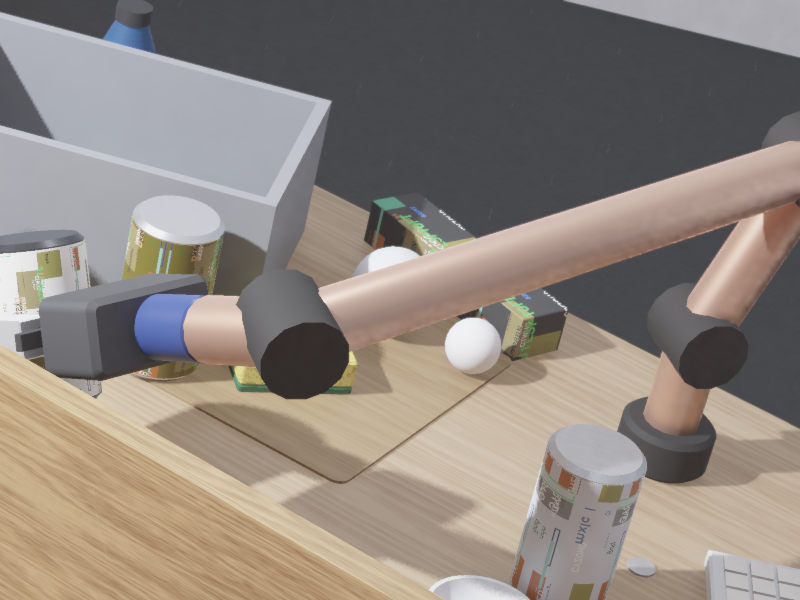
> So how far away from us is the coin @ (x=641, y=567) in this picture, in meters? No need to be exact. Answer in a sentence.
In this image, the depth of the coin @ (x=641, y=567) is roughly 1.7 m.
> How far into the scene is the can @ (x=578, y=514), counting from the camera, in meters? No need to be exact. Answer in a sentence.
Seen from the camera, the can @ (x=578, y=514) lies at a depth of 1.5 m.
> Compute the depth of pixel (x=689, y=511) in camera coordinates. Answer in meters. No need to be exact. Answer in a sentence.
In camera coordinates, pixel (x=689, y=511) has a depth of 1.7 m.
